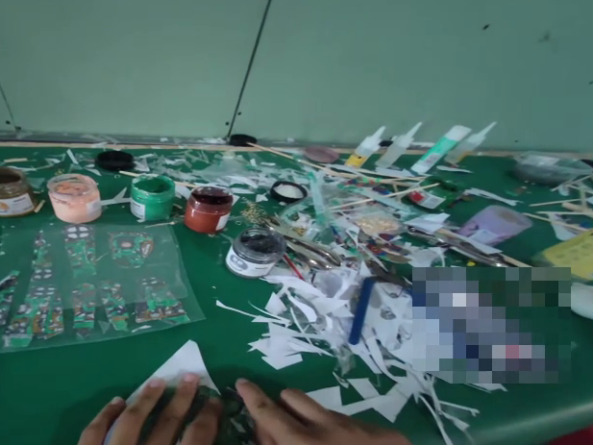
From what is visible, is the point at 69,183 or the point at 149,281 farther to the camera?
the point at 69,183

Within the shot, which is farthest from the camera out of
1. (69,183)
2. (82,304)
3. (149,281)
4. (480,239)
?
(480,239)

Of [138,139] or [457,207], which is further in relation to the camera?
[457,207]

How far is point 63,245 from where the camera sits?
276mm

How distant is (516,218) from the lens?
0.544 m

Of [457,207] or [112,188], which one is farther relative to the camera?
[457,207]

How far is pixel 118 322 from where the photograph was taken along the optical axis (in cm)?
22.2

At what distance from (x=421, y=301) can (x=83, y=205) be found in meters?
0.428

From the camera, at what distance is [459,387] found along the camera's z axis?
313mm

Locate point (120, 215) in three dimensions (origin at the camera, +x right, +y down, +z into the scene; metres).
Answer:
(-0.212, -0.018, 0.348)

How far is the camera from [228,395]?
0.711 ft

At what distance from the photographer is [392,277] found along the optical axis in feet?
1.364

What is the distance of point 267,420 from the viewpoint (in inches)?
7.16

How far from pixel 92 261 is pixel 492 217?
517 mm

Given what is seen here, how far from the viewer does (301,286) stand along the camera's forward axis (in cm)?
33.6

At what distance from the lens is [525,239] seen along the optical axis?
0.628 meters

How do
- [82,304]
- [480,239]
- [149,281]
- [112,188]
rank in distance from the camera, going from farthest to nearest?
[480,239] → [112,188] → [149,281] → [82,304]

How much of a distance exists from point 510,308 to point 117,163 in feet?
1.848

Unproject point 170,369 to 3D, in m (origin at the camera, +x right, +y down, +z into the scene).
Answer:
(-0.094, 0.154, 0.213)

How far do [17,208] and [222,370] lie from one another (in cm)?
31.5

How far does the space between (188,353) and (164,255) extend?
14.5 cm

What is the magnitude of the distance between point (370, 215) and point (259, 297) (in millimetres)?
283

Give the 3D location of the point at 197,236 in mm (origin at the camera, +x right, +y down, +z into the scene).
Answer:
(-116, 19, 364)
